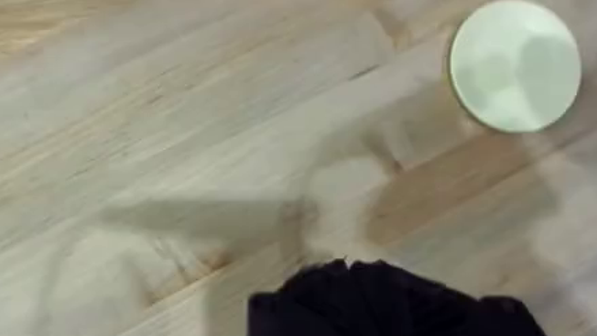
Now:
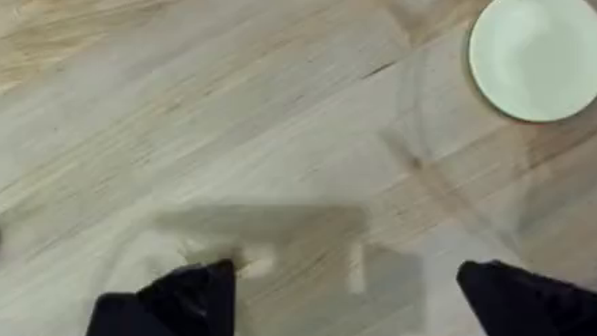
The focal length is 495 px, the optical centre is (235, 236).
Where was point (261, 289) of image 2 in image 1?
[240, 289]
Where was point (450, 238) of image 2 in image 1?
[427, 243]
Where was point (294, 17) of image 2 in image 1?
[280, 13]
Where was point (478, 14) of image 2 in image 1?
[459, 24]
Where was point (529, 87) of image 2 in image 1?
[506, 97]
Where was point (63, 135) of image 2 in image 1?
[34, 123]
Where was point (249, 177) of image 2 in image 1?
[231, 175]
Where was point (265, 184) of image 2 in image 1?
[247, 183]
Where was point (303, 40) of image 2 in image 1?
[289, 37]
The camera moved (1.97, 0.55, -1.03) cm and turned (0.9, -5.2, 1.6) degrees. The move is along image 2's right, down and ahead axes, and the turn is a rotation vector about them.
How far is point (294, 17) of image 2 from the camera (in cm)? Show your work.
Same point in image 1: (280, 13)
Lens distortion: small
With the camera's turn undone = (280, 13) rotated by (-0.9, 5.2, -1.6) degrees = (319, 18)
Parallax in x = 319 - 294 = 25 px
Pixels from centre = 319 - 235 = 84 px
Depth = (focal length · move right - pixels from centre · move ahead) / parallax = (495 · 1.97 - 84 · (-1.03)) / 25 = (975.15 - (-86.52)) / 25 = 1061.67 / 25 = 42.5 cm
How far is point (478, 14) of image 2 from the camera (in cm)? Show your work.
Same point in image 1: (459, 24)
Lens distortion: small
With the camera's turn undone = (459, 24) rotated by (-0.9, 5.2, -1.6) degrees = (508, 17)
Parallax in x = 508 - 478 = 30 px
Pixels from centre = 508 - 235 = 273 px
Depth = (focal length · move right - pixels from centre · move ahead) / parallax = (495 · 1.97 - 273 · (-1.03)) / 30 = (975.15 - (-281.19)) / 30 = 1256.34 / 30 = 41.9 cm
